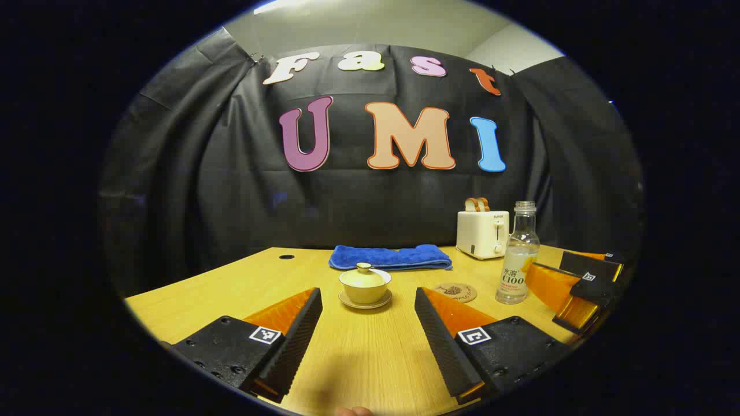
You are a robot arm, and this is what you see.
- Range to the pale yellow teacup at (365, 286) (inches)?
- approx. 10.0 inches
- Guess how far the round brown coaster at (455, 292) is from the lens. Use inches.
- approx. 11.3 inches
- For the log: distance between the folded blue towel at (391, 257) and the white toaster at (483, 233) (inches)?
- approx. 10.9 inches
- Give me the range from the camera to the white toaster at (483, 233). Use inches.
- approx. 17.9 inches
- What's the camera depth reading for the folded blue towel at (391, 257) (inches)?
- approx. 18.4 inches
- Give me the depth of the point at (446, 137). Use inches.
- approx. 25.4 inches
